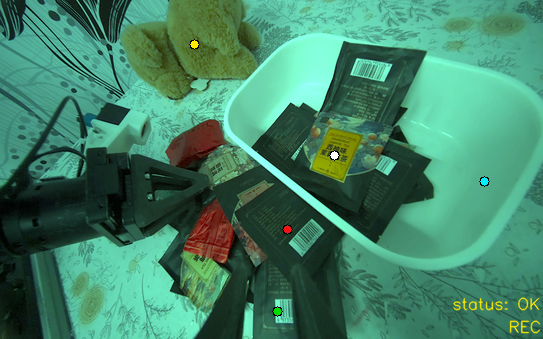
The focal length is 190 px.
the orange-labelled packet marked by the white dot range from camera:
8 inches
